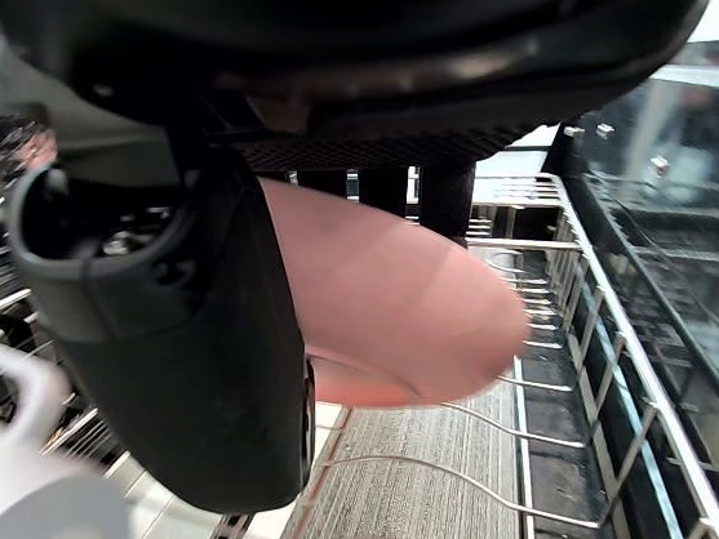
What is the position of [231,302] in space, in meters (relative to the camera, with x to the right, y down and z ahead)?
(-0.018, 0.005, 0.055)

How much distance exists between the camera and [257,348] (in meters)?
0.061

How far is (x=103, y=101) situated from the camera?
4.8cm

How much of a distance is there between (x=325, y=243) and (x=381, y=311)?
0.86 inches

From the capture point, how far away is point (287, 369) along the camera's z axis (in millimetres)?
68

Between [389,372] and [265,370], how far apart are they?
4.9cm

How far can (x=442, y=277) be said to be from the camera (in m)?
0.098

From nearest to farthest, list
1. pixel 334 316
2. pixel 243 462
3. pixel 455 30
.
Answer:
pixel 455 30, pixel 243 462, pixel 334 316

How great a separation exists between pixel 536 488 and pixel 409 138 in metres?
0.233

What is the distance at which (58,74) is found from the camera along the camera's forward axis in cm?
4.5

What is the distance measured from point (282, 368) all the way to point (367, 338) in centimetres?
3.5

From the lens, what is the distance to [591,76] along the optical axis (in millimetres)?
51

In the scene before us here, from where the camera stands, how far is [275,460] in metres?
0.072

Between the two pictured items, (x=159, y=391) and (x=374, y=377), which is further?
(x=374, y=377)

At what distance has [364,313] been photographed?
0.314 ft

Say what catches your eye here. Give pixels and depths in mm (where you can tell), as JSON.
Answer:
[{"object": "pink cup", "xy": [399, 301], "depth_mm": 96}, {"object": "white mug", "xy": [12, 503]}]

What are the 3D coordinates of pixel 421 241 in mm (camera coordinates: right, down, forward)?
(16, -7, 99)

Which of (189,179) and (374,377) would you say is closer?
(189,179)
